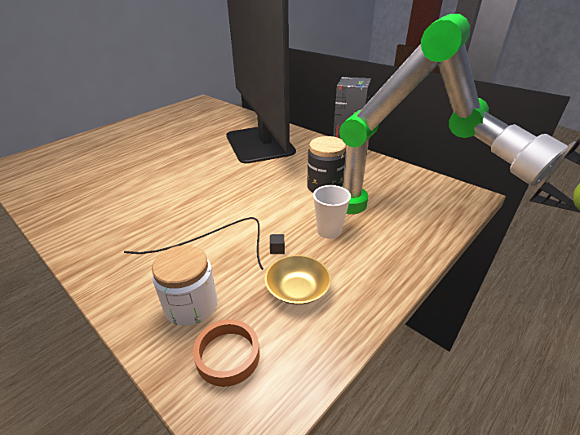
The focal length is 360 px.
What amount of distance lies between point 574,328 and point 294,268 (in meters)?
1.574

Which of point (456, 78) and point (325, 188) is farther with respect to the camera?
point (325, 188)

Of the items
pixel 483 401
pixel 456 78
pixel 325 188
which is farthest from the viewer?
pixel 483 401

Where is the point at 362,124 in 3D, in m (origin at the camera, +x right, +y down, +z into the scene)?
(0.133, -0.170, 0.665)

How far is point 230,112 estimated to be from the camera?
1.304 meters

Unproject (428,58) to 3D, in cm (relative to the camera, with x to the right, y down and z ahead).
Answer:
(20.9, -24.0, 55.4)

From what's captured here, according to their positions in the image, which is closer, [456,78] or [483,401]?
[456,78]

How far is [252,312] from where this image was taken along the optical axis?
0.574m

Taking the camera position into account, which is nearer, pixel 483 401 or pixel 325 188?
pixel 325 188

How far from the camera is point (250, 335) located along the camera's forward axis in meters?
0.511

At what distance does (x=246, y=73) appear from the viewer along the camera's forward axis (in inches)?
40.63

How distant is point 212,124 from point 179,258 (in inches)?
30.95

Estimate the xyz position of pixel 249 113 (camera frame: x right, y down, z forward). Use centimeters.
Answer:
(-14.8, -37.2, 128.8)

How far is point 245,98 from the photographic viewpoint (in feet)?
3.648

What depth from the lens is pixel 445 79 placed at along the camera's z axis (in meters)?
0.599

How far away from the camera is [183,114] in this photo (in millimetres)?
1293

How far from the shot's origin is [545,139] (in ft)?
1.902

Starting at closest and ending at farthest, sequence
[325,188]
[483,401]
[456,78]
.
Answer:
[456,78], [325,188], [483,401]

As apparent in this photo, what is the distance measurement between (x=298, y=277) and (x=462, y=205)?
17.06 inches

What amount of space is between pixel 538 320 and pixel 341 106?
4.588 feet

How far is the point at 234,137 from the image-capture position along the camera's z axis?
1.101 m

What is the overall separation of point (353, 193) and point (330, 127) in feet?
2.189

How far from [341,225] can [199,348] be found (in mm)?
357
